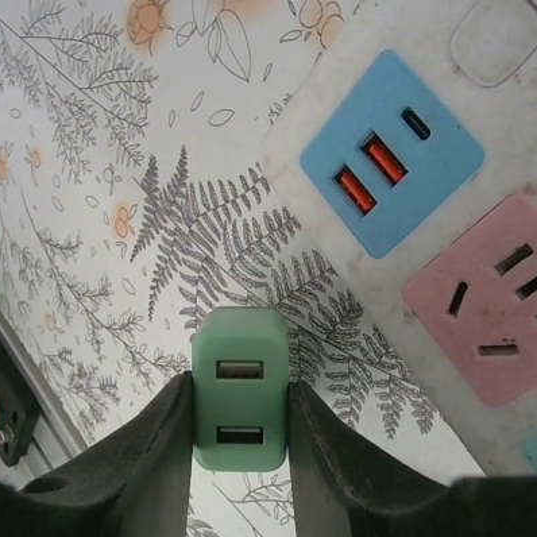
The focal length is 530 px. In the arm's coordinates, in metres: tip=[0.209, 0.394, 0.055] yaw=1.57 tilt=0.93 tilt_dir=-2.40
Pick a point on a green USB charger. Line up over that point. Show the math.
Green USB charger: at (240, 343)
Spot straight below the gripper: (242, 389)
Offset right in the picture ≈ 0.006 m
Offset up in the picture ≈ 0.017 m
Picture right, in the arm's axes = (cos(yaw), sin(yaw)) = (cos(1.57), sin(1.57)) = (0.001, 1.000)
Picture up, in the arm's axes = (-sin(yaw), cos(yaw)) = (-1.000, 0.001)
Move = offset right × picture right + offset up × picture up = 0.006 × (0.001, 1.000) + 0.017 × (-1.000, 0.001) = (-0.017, 0.006) m
Target = tip + move = (0.209, 0.394) + (-0.017, 0.006) = (0.192, 0.400) m
Length of the move = √((-0.017)² + 0.006²) = 0.018 m
Lined up before the move (within 0.02 m)? 0.018 < 0.02, so yes
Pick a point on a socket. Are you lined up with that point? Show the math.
Socket: at (513, 306)
Spot straight below the gripper: (242, 389)
Offset right in the picture ≈ 0.065 m
Offset up in the picture ≈ 0.032 m
Picture right, in the arm's axes = (cos(yaw), sin(yaw)) = (cos(1.57), sin(1.57)) = (0.001, 1.000)
Picture up, in the arm's axes = (-sin(yaw), cos(yaw)) = (-1.000, 0.001)
Move = offset right × picture right + offset up × picture up = 0.065 × (0.001, 1.000) + 0.032 × (-1.000, 0.001) = (-0.032, 0.065) m
Target = tip + move = (0.209, 0.394) + (-0.032, 0.065) = (0.177, 0.459) m
Length of the move = √((-0.032)² + 0.065²) = 0.072 m
Lined up (within 0.02 m)? 0.072 ≥ 0.02, so no
